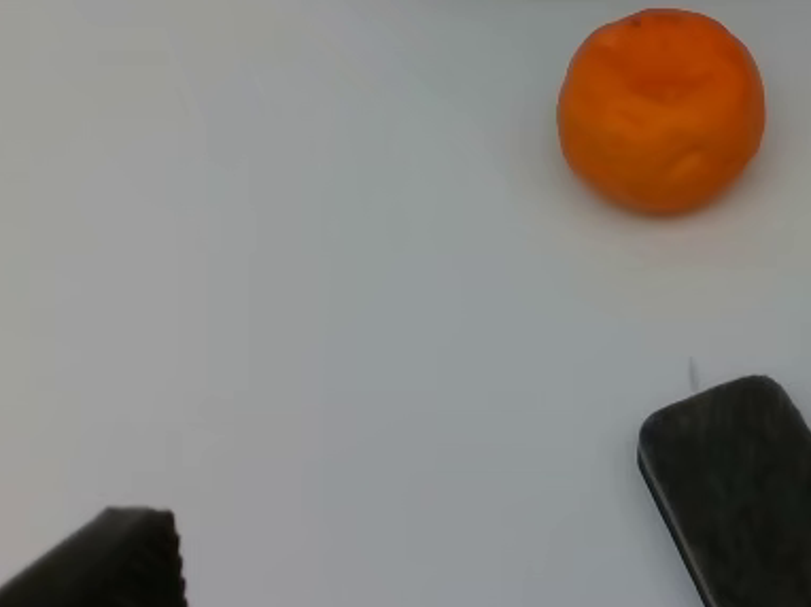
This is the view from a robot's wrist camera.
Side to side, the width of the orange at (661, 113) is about 0.077 m.
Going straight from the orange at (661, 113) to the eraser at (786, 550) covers 0.155 m.
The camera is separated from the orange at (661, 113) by 0.454 m.
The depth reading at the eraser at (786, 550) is 0.399 m.
